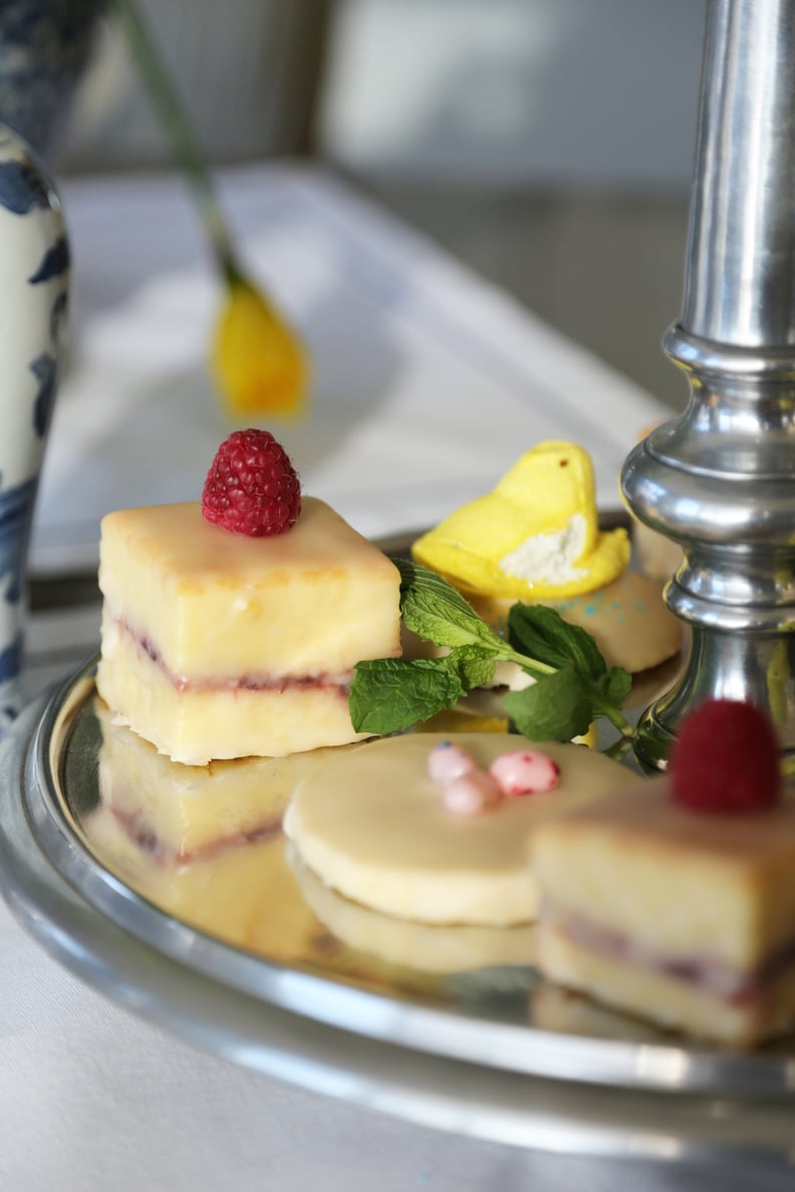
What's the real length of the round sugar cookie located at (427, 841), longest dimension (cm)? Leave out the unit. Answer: 5.9
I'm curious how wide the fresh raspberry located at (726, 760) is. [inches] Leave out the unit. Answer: 0.7
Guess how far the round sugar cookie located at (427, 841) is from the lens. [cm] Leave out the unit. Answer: 41.0
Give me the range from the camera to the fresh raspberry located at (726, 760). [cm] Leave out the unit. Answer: 38.1
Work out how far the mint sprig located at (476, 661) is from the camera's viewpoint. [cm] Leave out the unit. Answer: 47.0
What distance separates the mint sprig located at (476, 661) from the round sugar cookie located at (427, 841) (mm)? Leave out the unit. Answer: 67
